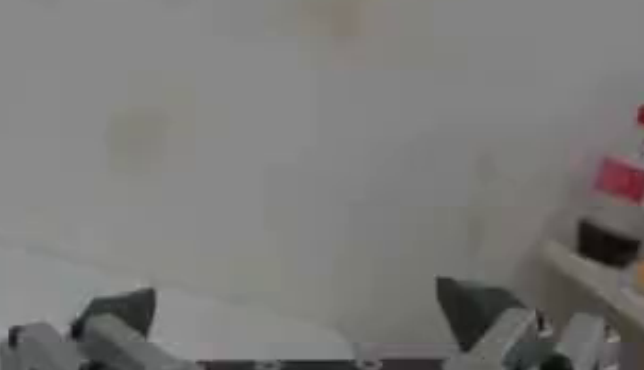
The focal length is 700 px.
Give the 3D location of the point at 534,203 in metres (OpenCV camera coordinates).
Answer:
(0.225, 0.018, 0.763)

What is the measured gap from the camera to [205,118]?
2.203ft

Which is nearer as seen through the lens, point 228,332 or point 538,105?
point 228,332

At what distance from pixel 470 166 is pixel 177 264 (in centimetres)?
32.0

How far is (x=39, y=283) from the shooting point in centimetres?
60.8

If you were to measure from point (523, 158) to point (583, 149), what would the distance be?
6.8 cm

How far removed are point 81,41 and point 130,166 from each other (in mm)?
129

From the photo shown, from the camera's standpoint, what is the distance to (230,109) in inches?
26.54

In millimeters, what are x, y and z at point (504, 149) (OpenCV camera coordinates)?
(190, -38, 741)

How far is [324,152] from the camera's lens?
2.311 feet

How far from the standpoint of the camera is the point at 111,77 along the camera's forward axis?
2.111 ft

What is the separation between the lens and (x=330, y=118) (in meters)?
0.696

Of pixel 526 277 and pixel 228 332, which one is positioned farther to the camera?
pixel 526 277

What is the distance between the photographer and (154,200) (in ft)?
2.243

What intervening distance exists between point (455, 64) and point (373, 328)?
293 millimetres

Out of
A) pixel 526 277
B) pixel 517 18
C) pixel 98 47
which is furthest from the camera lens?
pixel 526 277

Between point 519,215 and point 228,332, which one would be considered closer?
point 228,332

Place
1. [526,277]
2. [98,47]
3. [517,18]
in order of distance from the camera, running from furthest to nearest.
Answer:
[526,277] > [517,18] > [98,47]

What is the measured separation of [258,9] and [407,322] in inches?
14.52

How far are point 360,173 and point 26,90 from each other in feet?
1.108

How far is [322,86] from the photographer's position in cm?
68.6

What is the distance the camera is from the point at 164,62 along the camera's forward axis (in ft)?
2.131

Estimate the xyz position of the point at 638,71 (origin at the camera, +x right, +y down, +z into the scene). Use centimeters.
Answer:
(33.3, -12.1, 74.8)
